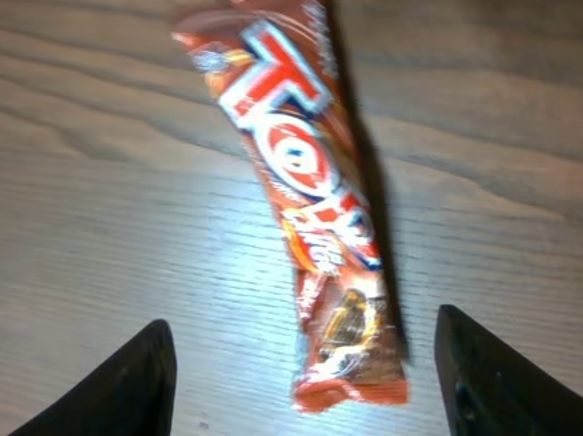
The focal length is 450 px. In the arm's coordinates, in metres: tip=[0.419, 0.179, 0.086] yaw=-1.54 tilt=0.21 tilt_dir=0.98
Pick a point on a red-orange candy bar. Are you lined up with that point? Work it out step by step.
Red-orange candy bar: pixel (255, 39)
Where the gripper would land: (326, 225)
Error right in the picture ≈ -0.024 m
Error up in the picture ≈ 0.065 m
Picture right, in the arm's axes = (cos(yaw), sin(yaw)) = (cos(-1.54), sin(-1.54)) = (0.031, -1.000)
Picture up, in the arm's axes = (-sin(yaw), cos(yaw)) = (1.000, 0.031)
Move = error right × picture right + error up × picture up = -0.024 × (0.031, -1.000) + 0.065 × (1.000, 0.031) = (0.064, 0.026) m
Goal = tip + move = (0.419, 0.179) + (0.064, 0.026) = (0.483, 0.205) m
Length of the move = √(0.064² + 0.026²) = 0.069 m
Lined up (within 0.02 m)? 0.069 ≥ 0.02, so no
